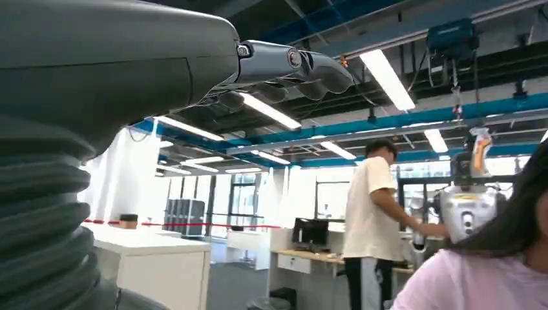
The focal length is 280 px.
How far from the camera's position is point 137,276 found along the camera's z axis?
20.82 inches
